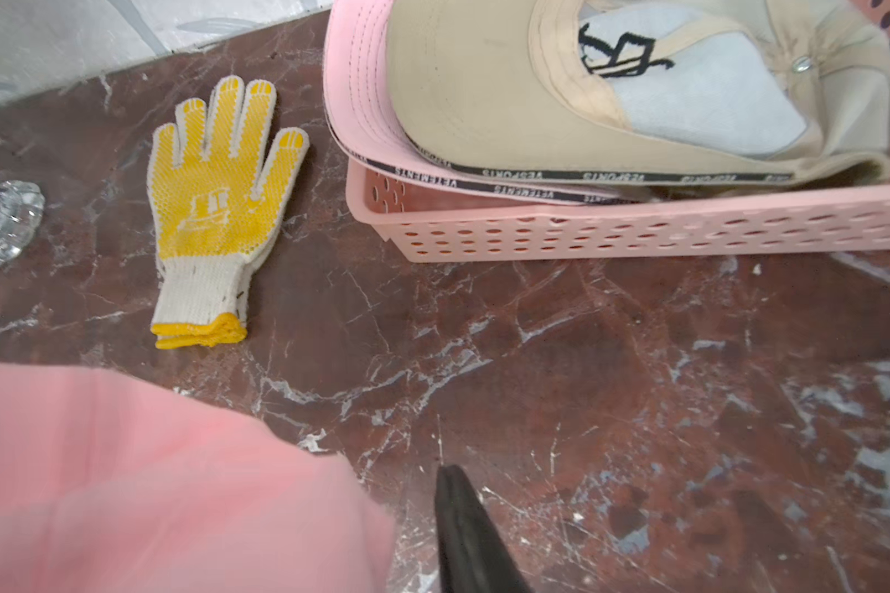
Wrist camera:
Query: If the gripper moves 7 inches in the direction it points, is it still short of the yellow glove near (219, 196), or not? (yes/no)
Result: yes
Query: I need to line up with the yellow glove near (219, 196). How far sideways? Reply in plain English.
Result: The side offset from the fingertips to the yellow glove near (219, 196) works out to 5.7 inches left.
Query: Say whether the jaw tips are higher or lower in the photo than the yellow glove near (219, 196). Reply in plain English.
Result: In the photo, the jaw tips appear lower than the yellow glove near (219, 196).
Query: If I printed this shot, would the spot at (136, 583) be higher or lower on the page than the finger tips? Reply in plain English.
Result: The spot at (136, 583) is lower in the shot.
